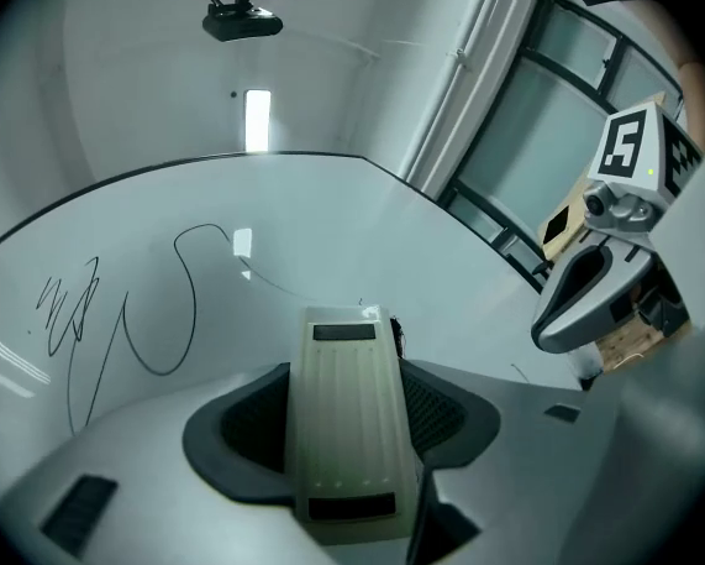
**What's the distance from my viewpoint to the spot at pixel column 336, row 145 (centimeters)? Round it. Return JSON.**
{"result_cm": 198}

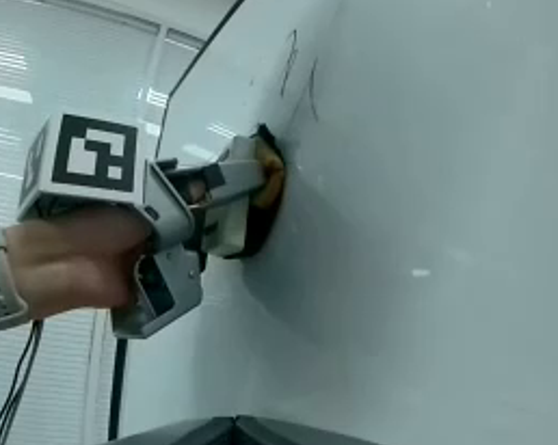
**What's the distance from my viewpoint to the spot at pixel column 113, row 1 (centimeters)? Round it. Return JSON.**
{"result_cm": 113}

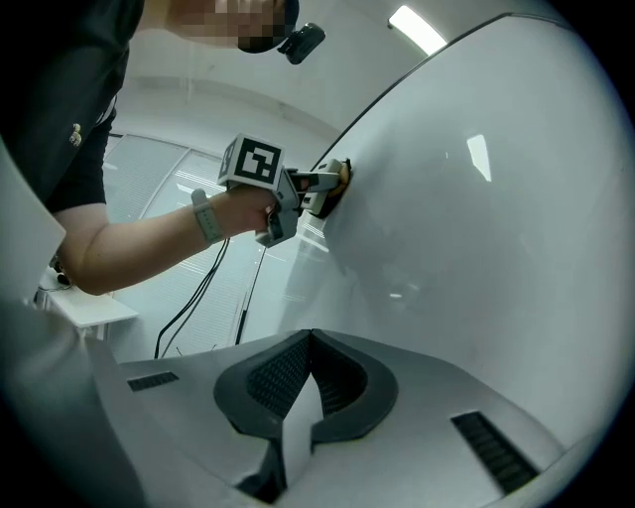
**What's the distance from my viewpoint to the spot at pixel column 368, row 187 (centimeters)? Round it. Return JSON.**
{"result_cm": 21}

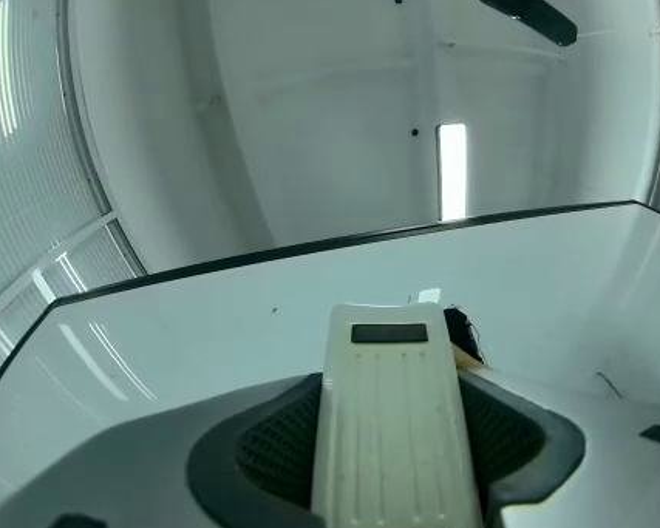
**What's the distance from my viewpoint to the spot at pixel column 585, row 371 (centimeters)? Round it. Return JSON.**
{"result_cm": 8}

